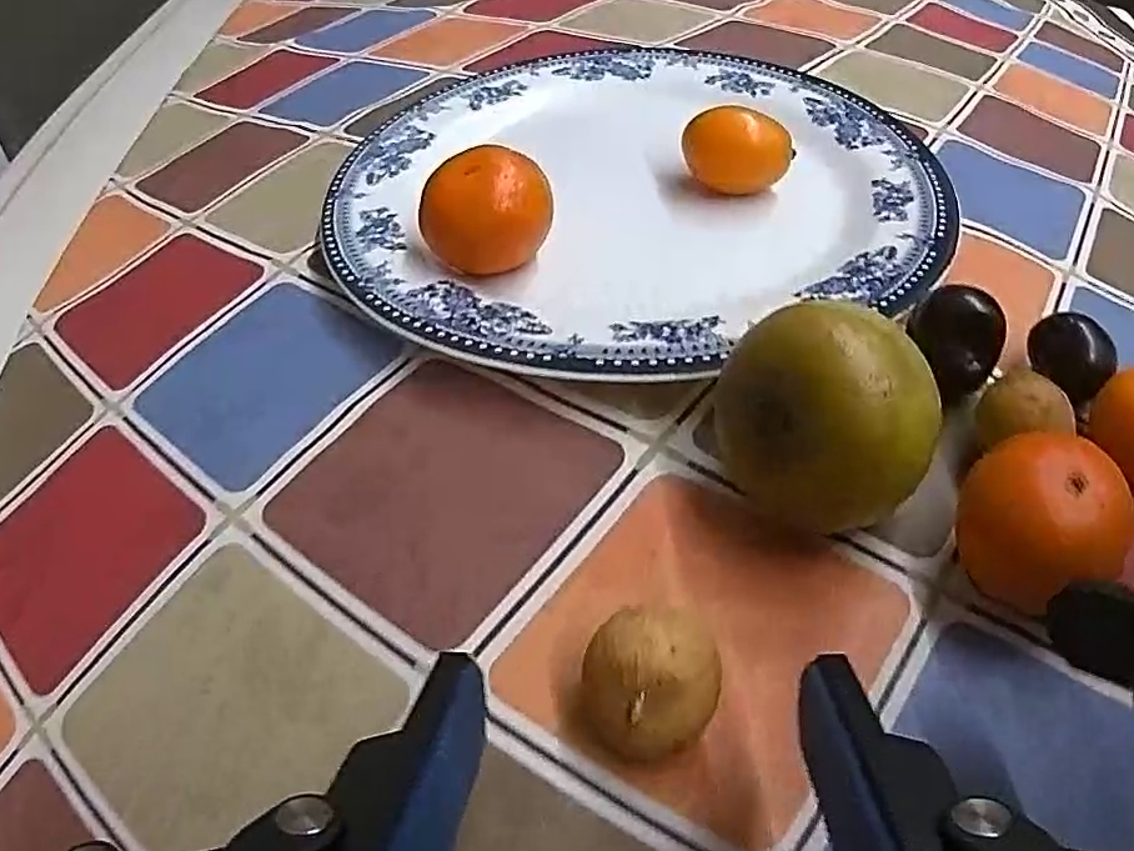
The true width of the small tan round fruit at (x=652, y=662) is 2.5 cm.
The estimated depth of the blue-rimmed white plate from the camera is 22.5 cm.
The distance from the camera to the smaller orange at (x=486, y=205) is 20.4 cm.
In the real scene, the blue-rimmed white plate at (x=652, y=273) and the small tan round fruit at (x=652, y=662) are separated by 13.4 cm, point to point.
